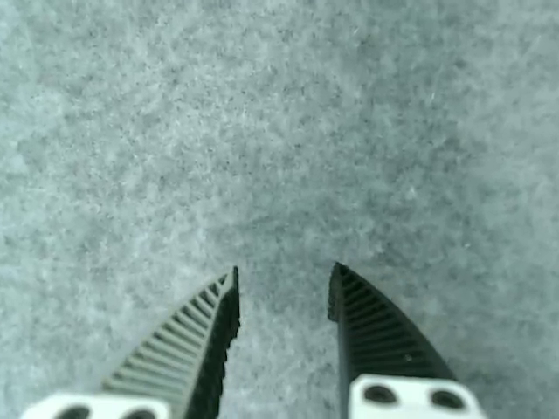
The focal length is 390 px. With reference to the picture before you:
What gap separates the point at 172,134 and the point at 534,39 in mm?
137

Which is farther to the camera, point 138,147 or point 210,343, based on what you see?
point 138,147

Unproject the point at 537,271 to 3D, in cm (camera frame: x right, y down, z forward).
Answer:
(9.3, 2.2, 14.2)

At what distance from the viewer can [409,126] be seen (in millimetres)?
143

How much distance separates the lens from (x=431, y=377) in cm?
8.0

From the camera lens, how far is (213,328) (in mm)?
95

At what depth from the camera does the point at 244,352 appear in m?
0.14

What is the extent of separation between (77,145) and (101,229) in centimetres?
3.2

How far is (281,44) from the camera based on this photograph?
0.474 feet

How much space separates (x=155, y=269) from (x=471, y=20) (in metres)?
0.15

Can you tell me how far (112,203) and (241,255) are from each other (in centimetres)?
5.0

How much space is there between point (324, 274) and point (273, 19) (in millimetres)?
95

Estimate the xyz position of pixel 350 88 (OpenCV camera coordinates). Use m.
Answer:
(0.026, -0.044, 0.144)

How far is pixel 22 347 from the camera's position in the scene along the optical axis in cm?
14.3

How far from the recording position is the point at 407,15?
0.473 ft

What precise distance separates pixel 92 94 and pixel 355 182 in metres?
0.10

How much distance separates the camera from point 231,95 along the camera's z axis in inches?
5.68

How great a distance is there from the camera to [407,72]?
0.14 meters

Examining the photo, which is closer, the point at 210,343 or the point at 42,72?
the point at 210,343

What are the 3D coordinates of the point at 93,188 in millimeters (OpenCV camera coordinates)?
(-67, -8, 143)
